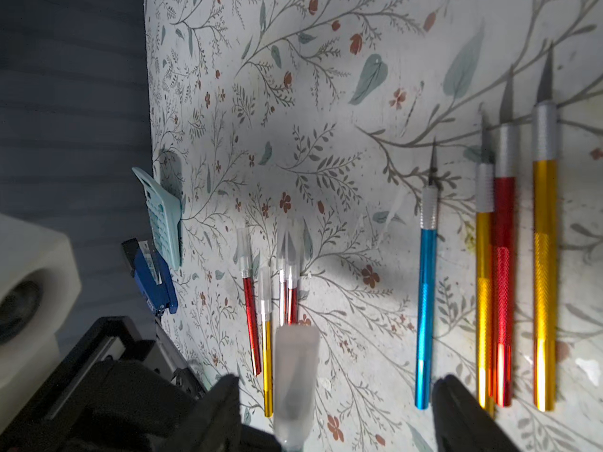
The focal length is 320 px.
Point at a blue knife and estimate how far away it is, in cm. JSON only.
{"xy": [427, 307], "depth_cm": 16.5}
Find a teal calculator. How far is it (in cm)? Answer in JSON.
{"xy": [165, 218], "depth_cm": 48.1}
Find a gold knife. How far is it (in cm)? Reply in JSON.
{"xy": [482, 297], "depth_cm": 14.2}
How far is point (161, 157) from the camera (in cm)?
55.2
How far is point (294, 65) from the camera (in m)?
0.248
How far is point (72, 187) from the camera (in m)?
0.567
